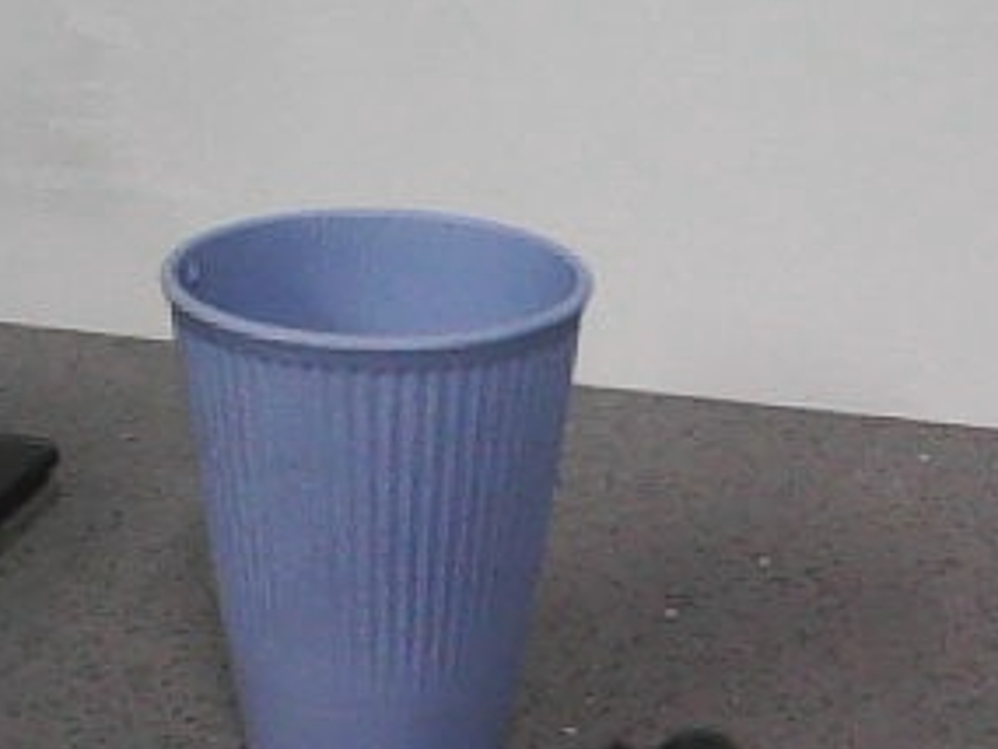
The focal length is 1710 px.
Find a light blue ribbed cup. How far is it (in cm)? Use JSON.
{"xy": [376, 355], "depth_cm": 29.5}
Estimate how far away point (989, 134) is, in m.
0.533
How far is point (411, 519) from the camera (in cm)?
31.3
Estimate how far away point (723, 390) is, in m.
0.577
